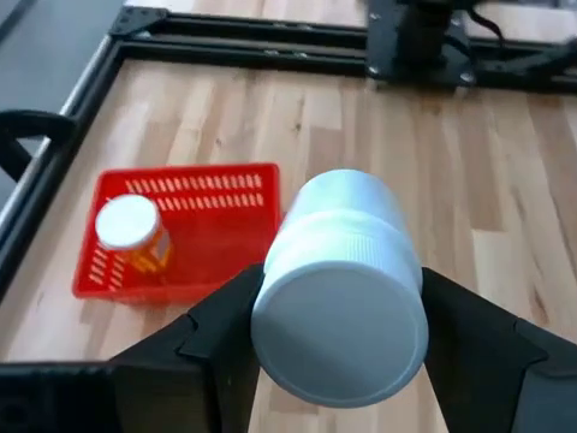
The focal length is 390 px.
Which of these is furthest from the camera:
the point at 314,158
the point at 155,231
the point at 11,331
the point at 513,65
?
the point at 513,65

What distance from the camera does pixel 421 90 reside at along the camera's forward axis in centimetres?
46.5

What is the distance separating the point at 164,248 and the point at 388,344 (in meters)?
0.278

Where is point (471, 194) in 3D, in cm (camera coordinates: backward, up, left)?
(-38.6, 2.3, -18.7)

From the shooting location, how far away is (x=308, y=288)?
0.073m

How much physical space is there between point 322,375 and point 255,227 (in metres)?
0.292

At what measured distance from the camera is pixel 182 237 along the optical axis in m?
0.363

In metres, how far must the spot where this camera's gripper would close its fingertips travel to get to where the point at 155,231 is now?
0.222

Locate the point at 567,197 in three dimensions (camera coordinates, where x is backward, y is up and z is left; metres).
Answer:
(-0.381, 0.019, -0.286)

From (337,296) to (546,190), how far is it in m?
0.408

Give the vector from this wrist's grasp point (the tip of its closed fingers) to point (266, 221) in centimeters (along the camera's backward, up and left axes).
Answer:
(-26.2, 1.5, 3.6)

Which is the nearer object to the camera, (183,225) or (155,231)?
(155,231)

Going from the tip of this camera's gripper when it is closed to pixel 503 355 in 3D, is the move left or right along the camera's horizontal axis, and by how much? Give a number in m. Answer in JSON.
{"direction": "right", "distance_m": 0.021}

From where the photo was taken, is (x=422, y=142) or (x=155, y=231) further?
(x=422, y=142)

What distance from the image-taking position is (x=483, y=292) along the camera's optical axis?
0.332 metres

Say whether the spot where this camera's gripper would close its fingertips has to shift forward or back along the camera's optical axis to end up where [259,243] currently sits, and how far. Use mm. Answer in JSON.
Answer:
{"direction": "forward", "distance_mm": 251}

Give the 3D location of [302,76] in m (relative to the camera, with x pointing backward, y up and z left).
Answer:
(-0.481, 0.173, -0.018)

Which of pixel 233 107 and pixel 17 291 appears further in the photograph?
pixel 233 107

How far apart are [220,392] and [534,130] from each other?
482mm

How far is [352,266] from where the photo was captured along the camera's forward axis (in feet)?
0.231

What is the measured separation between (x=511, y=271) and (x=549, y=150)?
166 mm

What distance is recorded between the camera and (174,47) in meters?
0.484

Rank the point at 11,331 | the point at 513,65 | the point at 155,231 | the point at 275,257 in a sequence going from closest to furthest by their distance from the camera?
1. the point at 275,257
2. the point at 155,231
3. the point at 11,331
4. the point at 513,65

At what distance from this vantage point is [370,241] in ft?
0.260

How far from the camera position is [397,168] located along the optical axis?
0.404m

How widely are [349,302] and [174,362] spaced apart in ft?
0.106

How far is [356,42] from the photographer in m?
0.495
